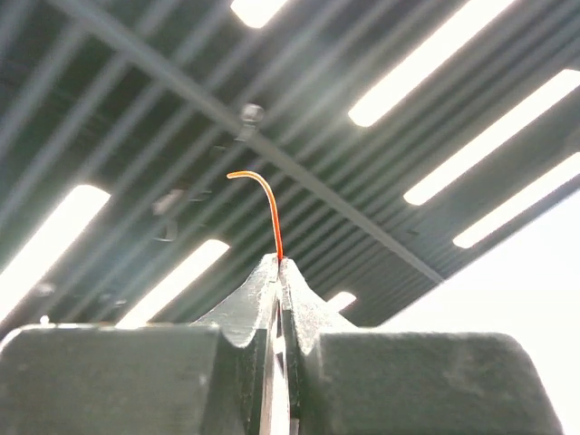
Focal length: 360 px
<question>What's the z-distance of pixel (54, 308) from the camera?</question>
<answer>Approx. 6.2 feet</answer>
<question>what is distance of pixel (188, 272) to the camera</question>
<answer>Approx. 6.4 feet</answer>
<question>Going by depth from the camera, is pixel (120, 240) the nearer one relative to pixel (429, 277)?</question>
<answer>Yes</answer>
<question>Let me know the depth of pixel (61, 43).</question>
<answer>Approx. 3.5 feet</answer>
